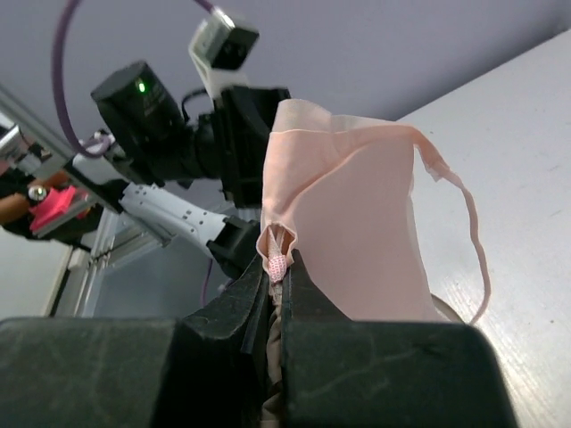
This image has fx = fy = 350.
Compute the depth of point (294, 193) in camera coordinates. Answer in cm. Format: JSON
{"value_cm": 15.0}
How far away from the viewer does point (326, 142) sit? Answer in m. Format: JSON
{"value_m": 0.161}
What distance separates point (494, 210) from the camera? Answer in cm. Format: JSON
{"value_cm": 52.7}
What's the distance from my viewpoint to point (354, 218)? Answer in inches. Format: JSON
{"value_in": 6.5}
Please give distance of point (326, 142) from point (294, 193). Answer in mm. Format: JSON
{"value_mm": 30}
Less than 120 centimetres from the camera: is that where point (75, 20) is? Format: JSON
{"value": true}
